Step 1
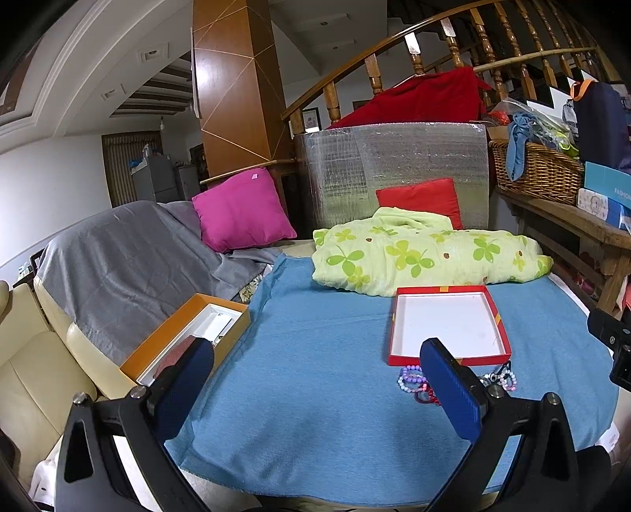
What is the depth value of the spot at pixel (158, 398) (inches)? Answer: 2.4
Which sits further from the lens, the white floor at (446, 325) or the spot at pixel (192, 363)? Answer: white floor at (446, 325)
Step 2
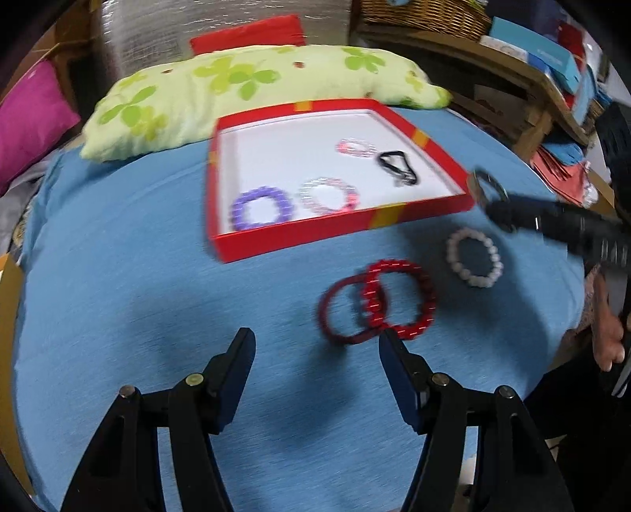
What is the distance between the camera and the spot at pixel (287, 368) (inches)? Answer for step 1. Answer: 19.4
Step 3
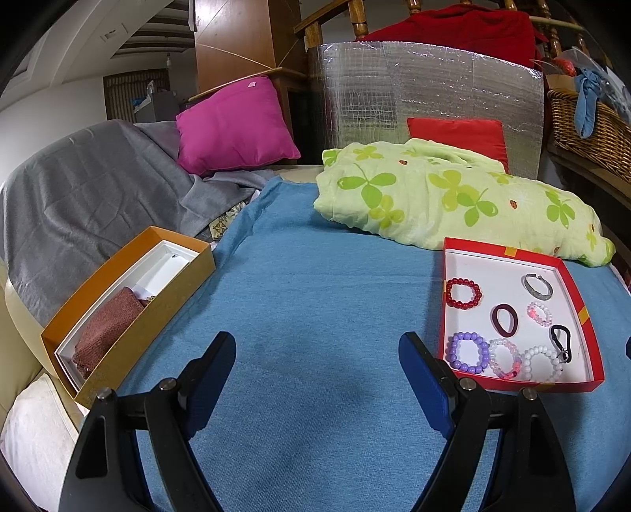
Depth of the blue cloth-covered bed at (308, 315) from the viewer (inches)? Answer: 12.6
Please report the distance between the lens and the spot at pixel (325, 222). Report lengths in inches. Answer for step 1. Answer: 52.8
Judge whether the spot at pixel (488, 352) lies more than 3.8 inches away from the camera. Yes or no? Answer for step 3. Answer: yes
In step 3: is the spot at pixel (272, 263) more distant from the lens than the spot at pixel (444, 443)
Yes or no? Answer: yes
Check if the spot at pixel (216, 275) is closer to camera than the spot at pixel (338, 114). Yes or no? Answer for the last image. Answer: yes
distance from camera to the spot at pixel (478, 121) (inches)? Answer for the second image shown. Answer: 25.1
